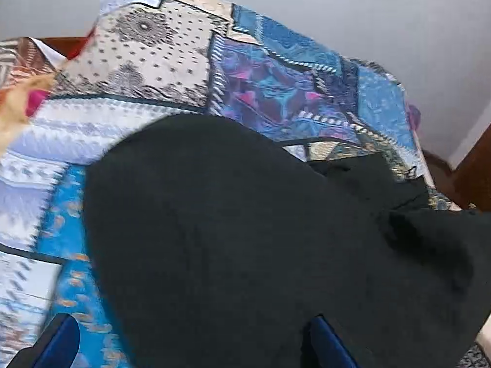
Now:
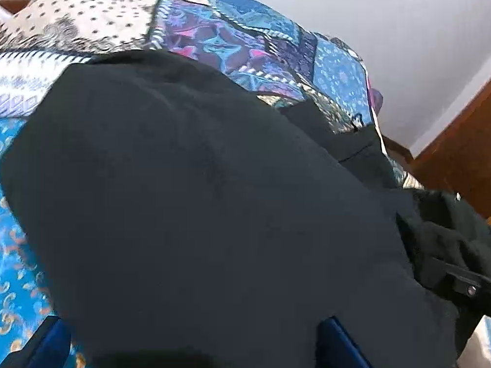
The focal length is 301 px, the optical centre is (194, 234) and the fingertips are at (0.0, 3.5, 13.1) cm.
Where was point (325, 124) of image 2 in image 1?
[386, 179]
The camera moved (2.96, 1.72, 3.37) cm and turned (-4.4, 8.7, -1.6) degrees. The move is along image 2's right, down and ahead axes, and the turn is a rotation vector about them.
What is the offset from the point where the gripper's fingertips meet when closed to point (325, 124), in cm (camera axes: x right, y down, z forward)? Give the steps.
In image 1: (386, 179)
Lens distortion: too large to triangulate
Depth ≈ 24.8 cm
Right of the camera ≈ 12.2 cm
Down from the camera ≈ -10.2 cm
From the fingertips = (right, down, depth) − fingertips = (12.2, -10.2, 24.8) − (0.0, 3.5, 13.1) = (12.2, -13.7, 11.7) cm
Between the fingers? no
